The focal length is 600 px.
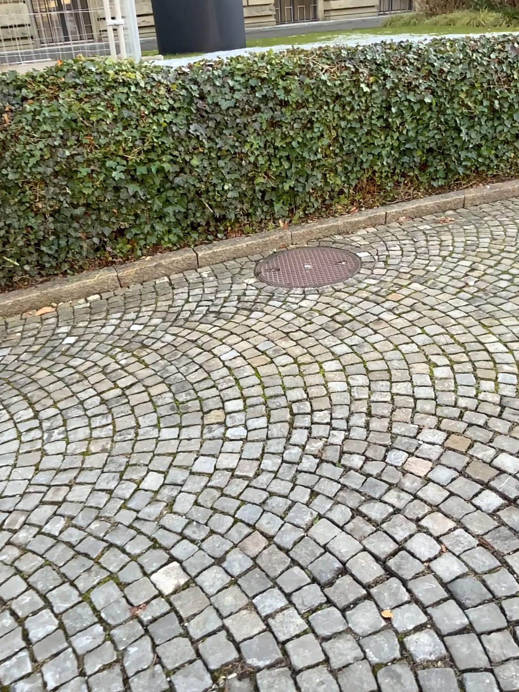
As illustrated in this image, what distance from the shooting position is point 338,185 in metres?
4.80

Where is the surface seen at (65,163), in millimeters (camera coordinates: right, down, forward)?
(-1308, -1234, 4012)

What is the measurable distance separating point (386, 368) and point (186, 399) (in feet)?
3.26

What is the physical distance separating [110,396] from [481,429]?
1762 millimetres

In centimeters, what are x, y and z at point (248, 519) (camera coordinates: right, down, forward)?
(-4, 63, 218)

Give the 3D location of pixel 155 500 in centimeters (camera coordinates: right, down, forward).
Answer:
(-41, 60, 232)

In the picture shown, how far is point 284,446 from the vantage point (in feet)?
8.22

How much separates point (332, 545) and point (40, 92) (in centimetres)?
355

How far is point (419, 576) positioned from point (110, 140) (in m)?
3.41

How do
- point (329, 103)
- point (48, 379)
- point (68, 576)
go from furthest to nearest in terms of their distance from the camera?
point (329, 103)
point (48, 379)
point (68, 576)

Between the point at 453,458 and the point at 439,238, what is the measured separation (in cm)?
242

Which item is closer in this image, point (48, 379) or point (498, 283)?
point (48, 379)

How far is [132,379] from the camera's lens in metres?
3.13

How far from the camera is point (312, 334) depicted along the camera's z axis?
3.32 metres

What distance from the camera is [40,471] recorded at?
2549 mm

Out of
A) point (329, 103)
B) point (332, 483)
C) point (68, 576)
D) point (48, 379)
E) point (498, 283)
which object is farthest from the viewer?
point (329, 103)

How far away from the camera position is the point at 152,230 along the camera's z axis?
436 centimetres

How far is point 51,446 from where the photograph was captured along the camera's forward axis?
2.70 m

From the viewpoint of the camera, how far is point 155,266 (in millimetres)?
4328

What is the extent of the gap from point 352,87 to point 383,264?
1.52 metres

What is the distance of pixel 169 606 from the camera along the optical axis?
6.16 ft

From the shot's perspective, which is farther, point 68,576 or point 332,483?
point 332,483
